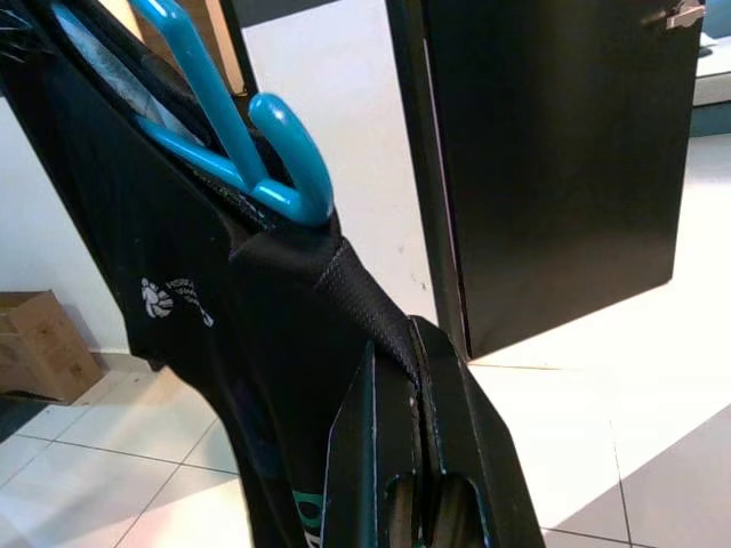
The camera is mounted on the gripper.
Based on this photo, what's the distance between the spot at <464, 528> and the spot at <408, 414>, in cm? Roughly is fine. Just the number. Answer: 2
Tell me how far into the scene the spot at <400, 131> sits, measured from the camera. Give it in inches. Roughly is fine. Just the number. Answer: 39
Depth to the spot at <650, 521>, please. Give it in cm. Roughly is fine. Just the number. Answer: 86
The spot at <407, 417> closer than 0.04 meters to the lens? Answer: no
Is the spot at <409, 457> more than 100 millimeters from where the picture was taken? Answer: no
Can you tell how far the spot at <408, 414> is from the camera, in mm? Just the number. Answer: 74
